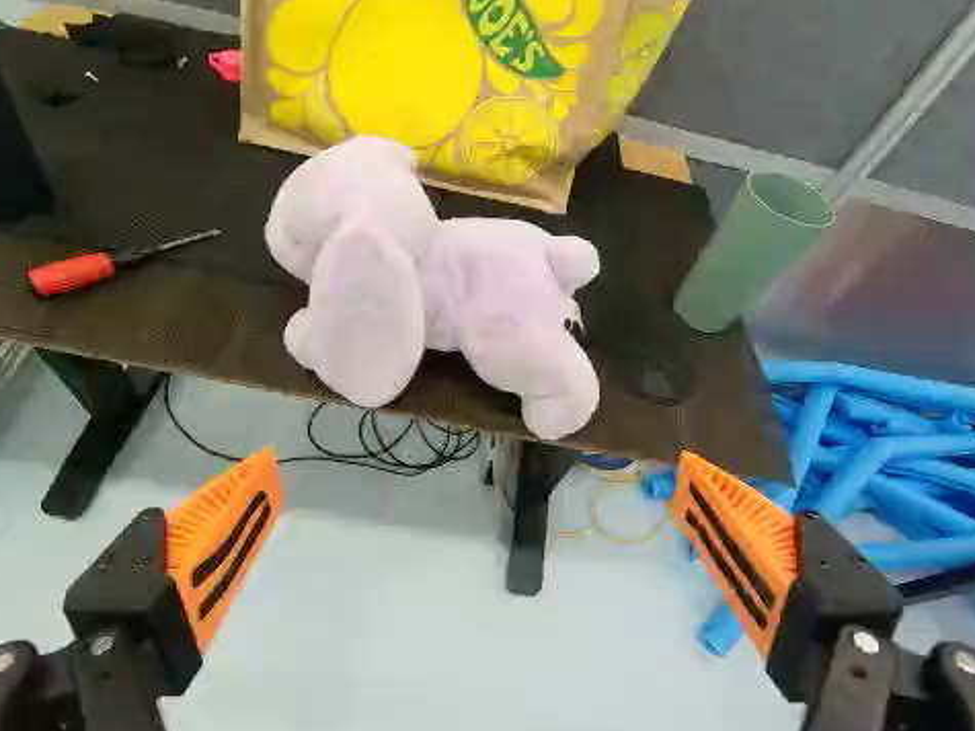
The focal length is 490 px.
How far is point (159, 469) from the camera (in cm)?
93.6
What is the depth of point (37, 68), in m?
0.628
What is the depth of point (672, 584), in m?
1.010
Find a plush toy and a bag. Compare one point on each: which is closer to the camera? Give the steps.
Plush toy: pixel (403, 282), depth ≈ 32.9 cm
Bag: pixel (475, 19), depth ≈ 53.9 cm
Compare the depths: 32.9 < 53.9
Answer: plush toy
